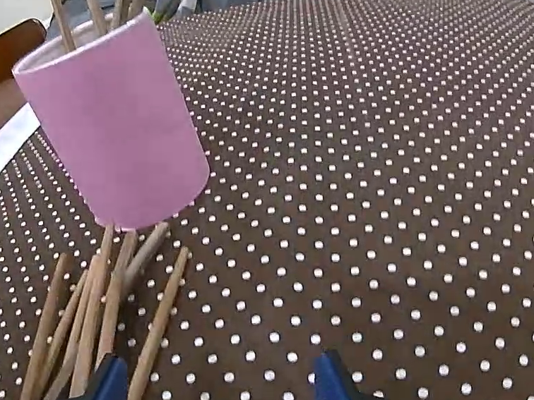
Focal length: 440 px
1. Would tapping the brown dotted placemat at (x=440, y=192) from the right move it closer to the middle of the image?
Yes.
2. Starting at the middle of the photo, does the path to the pink cup head away from or towards the left border?
Towards.
